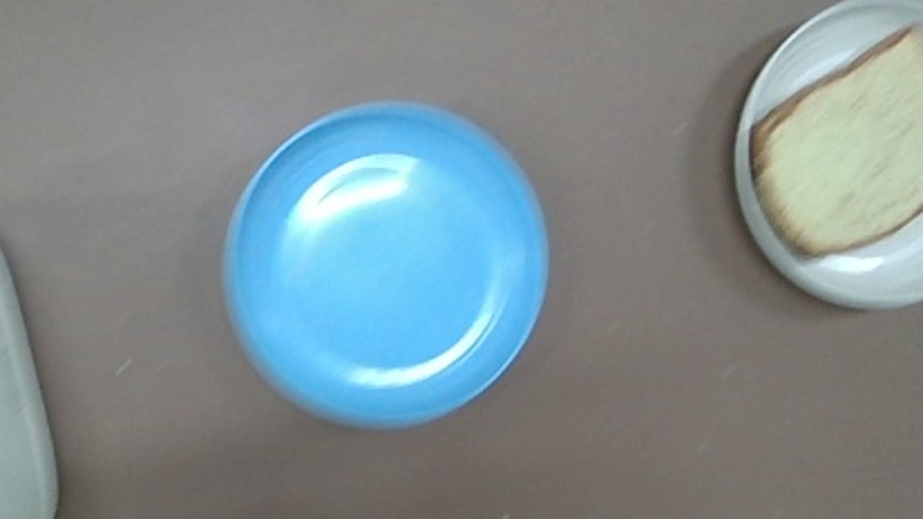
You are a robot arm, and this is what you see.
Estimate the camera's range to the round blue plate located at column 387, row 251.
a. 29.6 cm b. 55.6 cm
b. 55.6 cm

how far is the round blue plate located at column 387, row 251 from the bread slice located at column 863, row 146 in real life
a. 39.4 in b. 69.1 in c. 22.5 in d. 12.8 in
d. 12.8 in

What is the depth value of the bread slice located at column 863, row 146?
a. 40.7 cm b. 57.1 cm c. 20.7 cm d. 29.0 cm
b. 57.1 cm

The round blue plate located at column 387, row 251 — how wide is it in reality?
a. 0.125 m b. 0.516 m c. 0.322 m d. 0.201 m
d. 0.201 m

